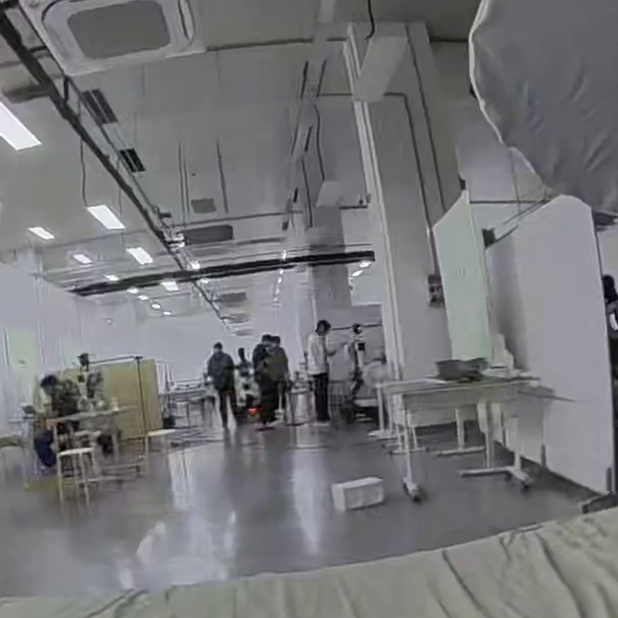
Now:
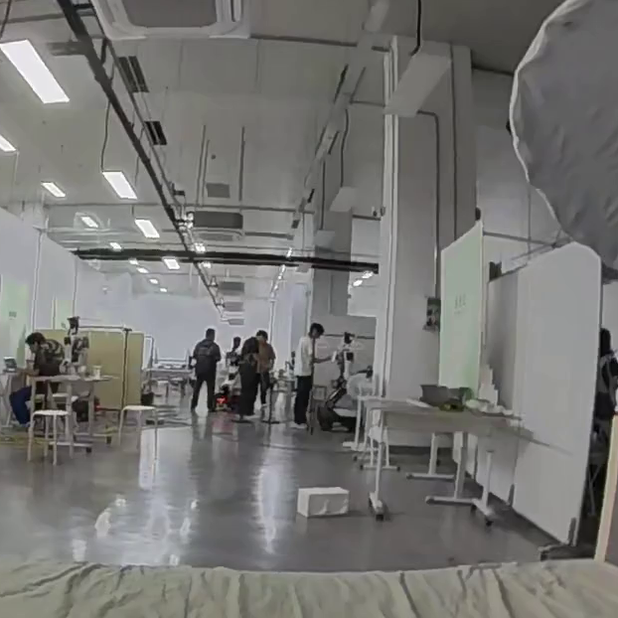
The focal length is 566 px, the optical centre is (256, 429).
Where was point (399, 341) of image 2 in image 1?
[407, 323]
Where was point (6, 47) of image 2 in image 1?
out of view
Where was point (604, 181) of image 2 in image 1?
[576, 127]
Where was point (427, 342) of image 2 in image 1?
[435, 319]
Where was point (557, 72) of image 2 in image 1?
[510, 29]
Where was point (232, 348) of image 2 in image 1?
[243, 358]
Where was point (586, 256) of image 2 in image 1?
[575, 207]
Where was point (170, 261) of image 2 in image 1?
[168, 284]
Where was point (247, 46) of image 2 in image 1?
[206, 59]
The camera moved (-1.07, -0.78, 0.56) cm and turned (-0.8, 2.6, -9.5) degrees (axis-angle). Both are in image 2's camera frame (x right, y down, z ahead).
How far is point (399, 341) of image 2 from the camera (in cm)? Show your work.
Same point in image 1: (407, 323)
Lens distortion: small
Corrected for the turn = (407, 323) rotated by (0.8, -2.6, 9.5) degrees = (396, 340)
Parallax in x = 396 - 399 = -3 px, too small to triangulate
Estimated depth ≈ 619.0 cm
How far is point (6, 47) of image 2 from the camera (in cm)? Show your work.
Same point in image 1: out of view, so can't triangulate
Estimated depth ≈ 351.5 cm
